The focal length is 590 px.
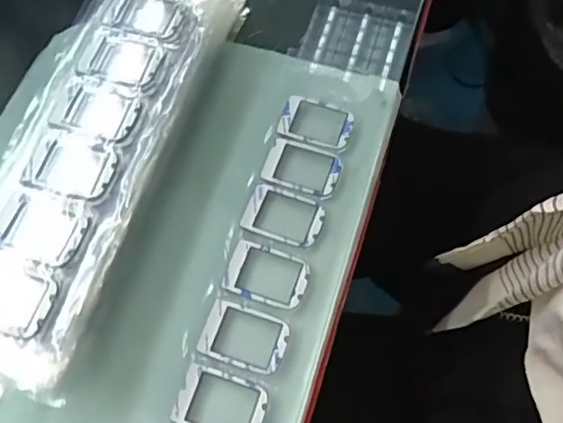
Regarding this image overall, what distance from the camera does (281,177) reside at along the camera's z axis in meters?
0.408

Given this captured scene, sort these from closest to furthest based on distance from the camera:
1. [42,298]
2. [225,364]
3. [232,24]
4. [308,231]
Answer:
[42,298] → [225,364] → [308,231] → [232,24]

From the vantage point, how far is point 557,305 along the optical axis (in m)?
0.348

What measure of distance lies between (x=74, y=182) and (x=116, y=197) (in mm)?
27

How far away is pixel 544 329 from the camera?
365 millimetres

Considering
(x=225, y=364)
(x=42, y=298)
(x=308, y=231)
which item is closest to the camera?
(x=42, y=298)

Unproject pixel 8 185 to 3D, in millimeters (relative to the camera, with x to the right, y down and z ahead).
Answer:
(-159, -15, 347)

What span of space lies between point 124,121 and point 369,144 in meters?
0.171

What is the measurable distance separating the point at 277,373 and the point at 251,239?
0.284ft

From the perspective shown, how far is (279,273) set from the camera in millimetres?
377

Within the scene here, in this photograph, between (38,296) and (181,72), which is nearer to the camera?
(38,296)

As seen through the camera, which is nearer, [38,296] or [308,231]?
[38,296]

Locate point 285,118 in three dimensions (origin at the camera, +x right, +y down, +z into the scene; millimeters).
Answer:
(3, -67, 426)

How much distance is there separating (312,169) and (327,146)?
0.023m

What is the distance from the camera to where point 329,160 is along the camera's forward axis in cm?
41.5

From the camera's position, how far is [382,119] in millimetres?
438

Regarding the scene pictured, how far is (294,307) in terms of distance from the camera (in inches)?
14.41

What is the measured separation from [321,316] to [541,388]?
0.151 meters

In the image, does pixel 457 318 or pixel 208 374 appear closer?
pixel 208 374

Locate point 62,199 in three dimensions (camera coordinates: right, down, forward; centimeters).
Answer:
(-12.7, -0.7, 34.4)

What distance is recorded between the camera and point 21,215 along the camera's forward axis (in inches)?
13.33

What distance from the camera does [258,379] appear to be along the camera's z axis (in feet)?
1.139

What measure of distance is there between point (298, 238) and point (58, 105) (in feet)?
0.565
